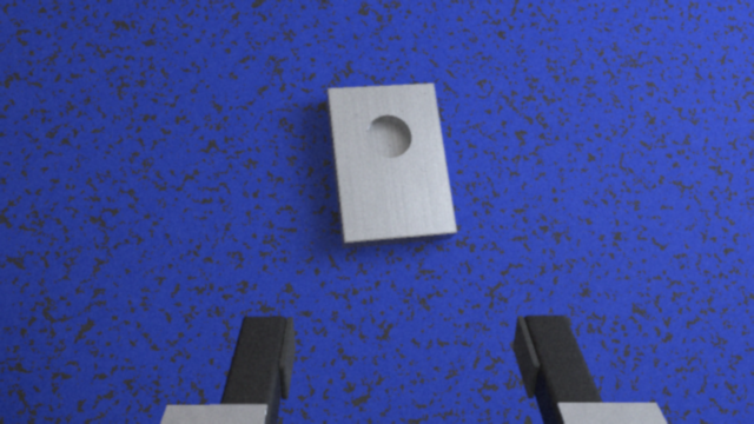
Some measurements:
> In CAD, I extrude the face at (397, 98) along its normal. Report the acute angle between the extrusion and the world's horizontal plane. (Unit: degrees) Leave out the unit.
90
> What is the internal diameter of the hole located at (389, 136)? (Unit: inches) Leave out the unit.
0.8
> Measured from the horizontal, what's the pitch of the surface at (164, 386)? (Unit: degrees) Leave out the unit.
0
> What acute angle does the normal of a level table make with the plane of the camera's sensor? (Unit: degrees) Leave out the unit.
72
